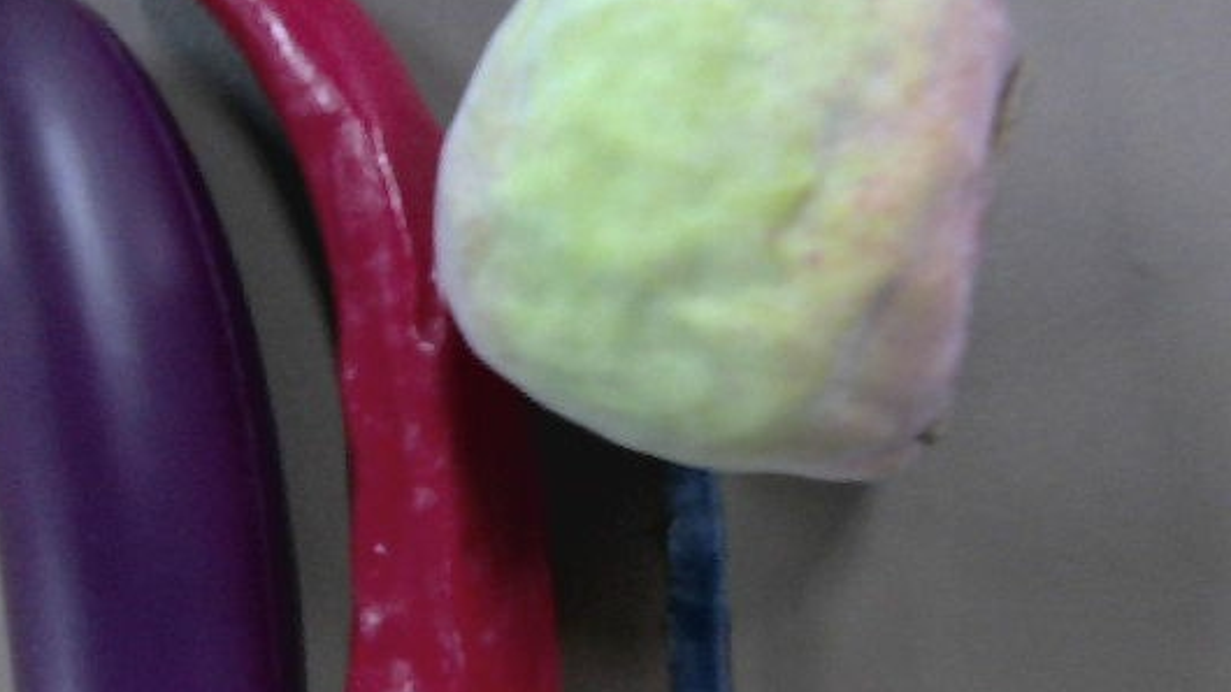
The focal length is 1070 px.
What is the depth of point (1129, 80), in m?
0.176
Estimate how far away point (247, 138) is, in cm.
19.0
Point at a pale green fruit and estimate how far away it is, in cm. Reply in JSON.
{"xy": [714, 189], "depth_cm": 10.7}
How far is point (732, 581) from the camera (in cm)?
18.0
